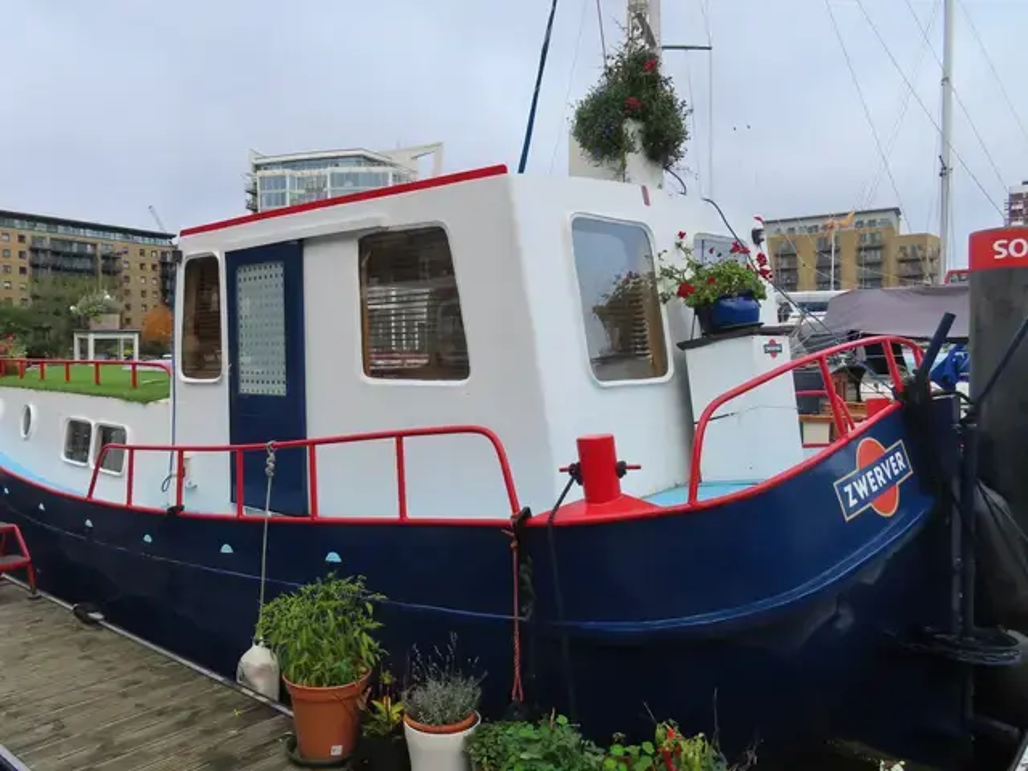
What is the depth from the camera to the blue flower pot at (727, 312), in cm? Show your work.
Opposite edges: (698, 319), (760, 305)
Actual span parallel to the image plane ≈ 34.8 cm
Apparent span = √((760 − 698)² + (319 − 305)²) = 64 px
Focal length ≈ 810 px
Depth = focal length × actual span ÷ apparent span = 810 × 34.8 ÷ 64 = 440.4 cm
